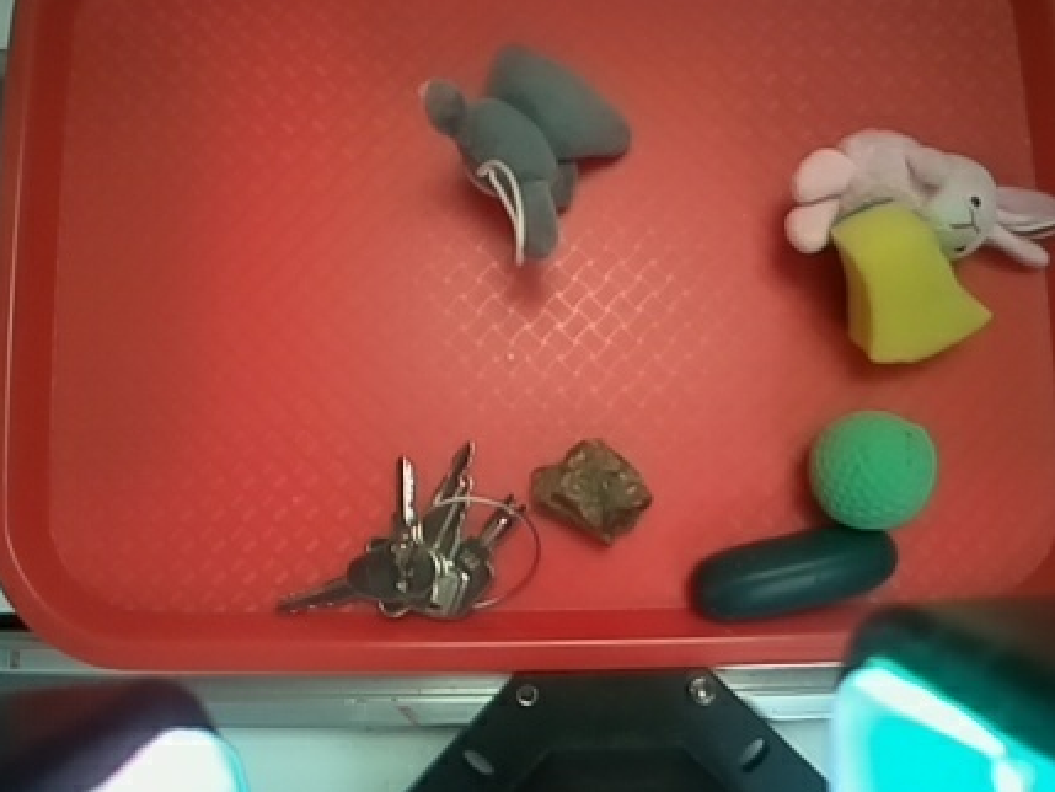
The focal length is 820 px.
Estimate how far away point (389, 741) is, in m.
0.30
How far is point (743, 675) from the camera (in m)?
0.29
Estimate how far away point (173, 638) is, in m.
0.29
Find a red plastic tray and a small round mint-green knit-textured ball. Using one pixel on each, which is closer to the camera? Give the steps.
Red plastic tray: pixel (170, 210), depth ~ 31.2 cm
Small round mint-green knit-textured ball: pixel (874, 466), depth ~ 27.2 cm
Comparison: 27.2 < 31.2
Answer: small round mint-green knit-textured ball
